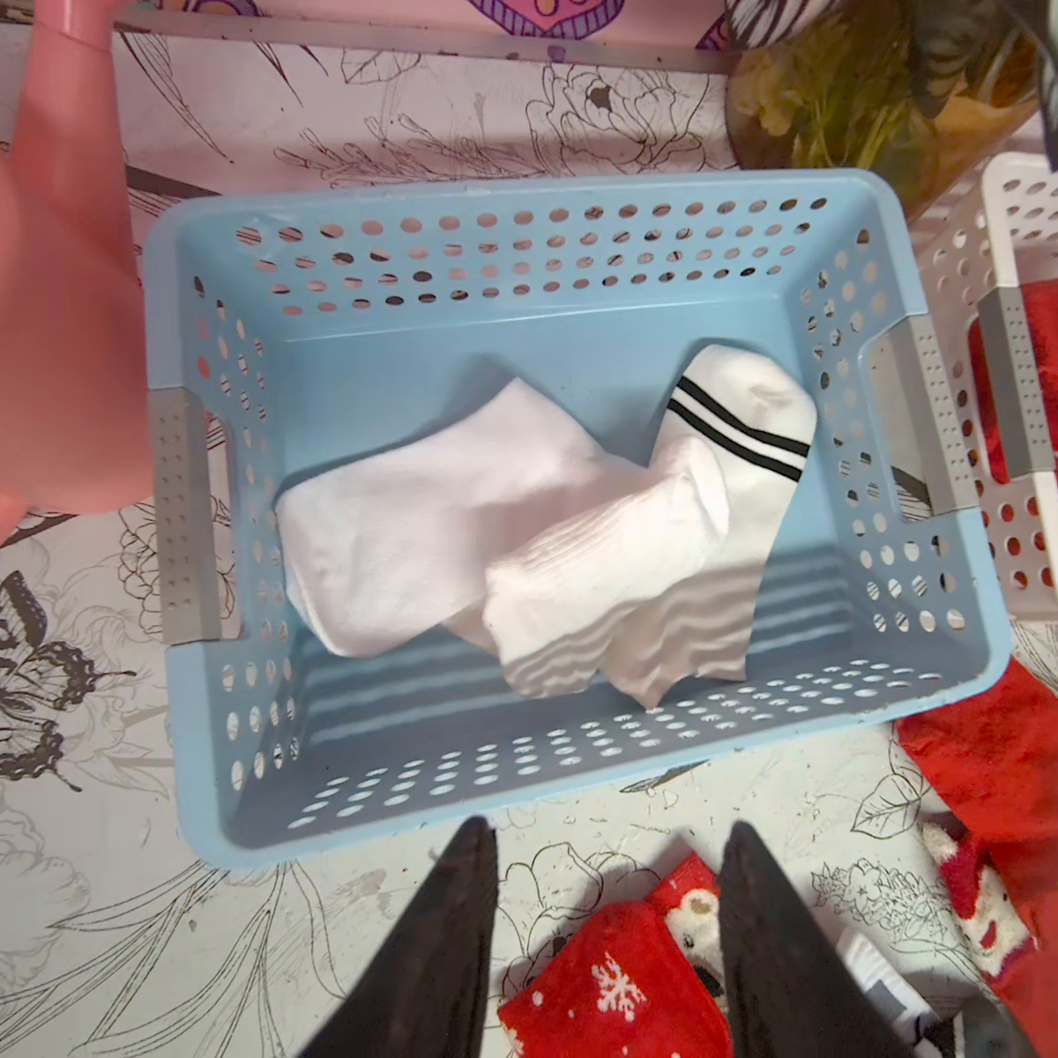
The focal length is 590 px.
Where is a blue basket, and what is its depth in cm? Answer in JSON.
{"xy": [343, 317], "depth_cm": 27.9}
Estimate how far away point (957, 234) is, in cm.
29.5
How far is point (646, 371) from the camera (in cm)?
31.2
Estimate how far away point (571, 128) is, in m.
0.335
